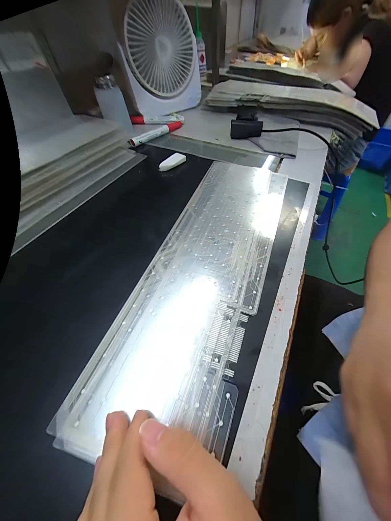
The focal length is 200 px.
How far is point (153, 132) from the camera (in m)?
0.433
